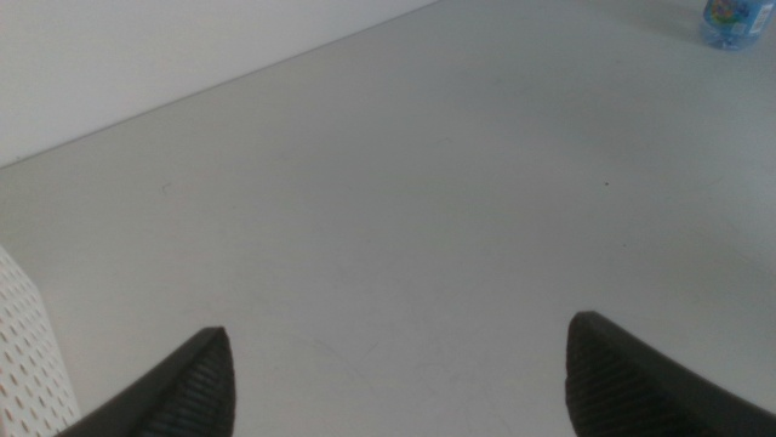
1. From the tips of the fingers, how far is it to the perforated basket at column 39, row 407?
330 millimetres.
